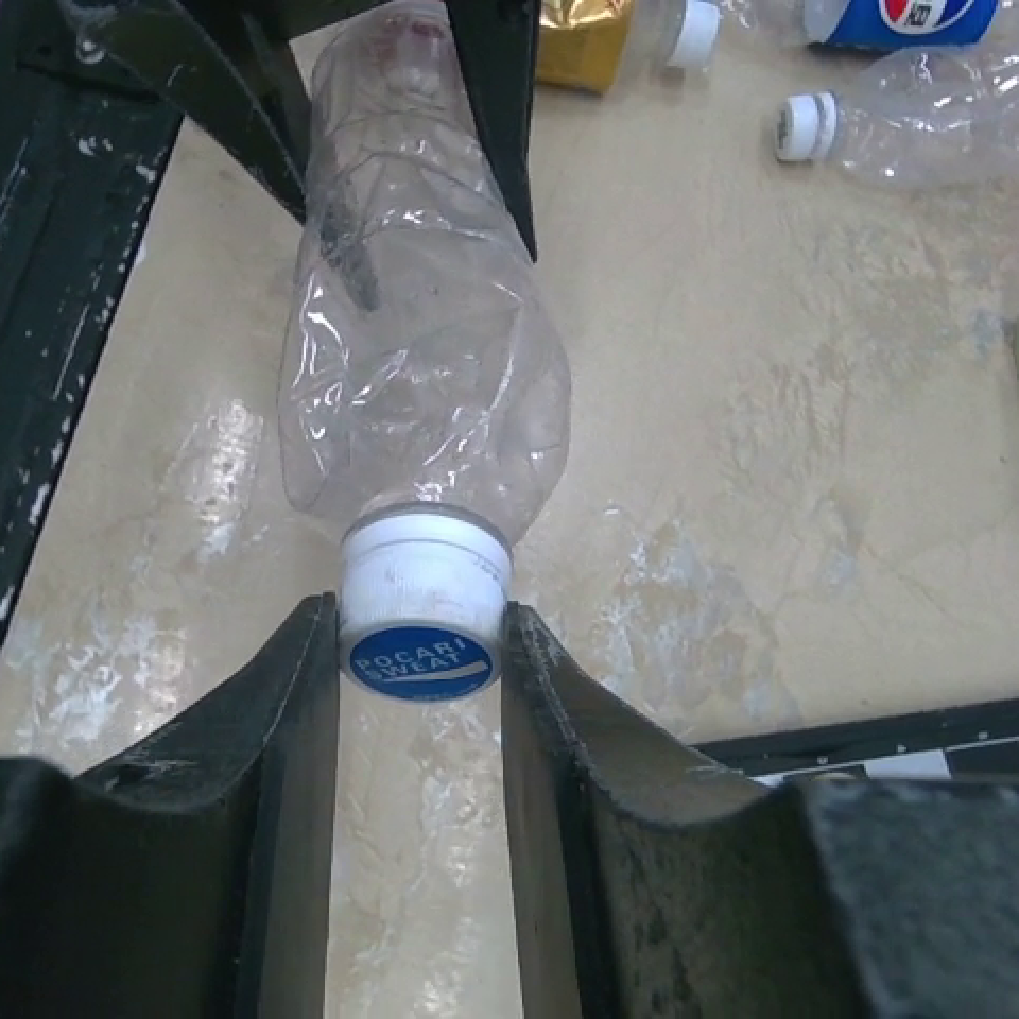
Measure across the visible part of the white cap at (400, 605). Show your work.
Real span ≈ 2.9 cm
Edge pixels: (340, 605), (506, 605)
Span in the image = 506 - 340 = 166 px
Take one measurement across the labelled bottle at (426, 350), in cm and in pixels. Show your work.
Real span ≈ 5.9 cm
Edge pixels: (285, 344), (565, 356)
Span in the image = sqrt((565 - 285)^2 + (356 - 344)^2) = 280 px
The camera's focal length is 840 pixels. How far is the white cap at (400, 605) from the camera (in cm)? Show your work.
Depth = focal length * real span / span in the image = 840 * 2.9 / 166 = 14.7 cm
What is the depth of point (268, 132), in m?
0.201
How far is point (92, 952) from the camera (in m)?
0.030
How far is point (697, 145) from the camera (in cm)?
43.4
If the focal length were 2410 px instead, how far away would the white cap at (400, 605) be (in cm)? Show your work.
Depth = focal length * real span / span in the image = 2410 * 2.9 / 166 = 42.1 cm
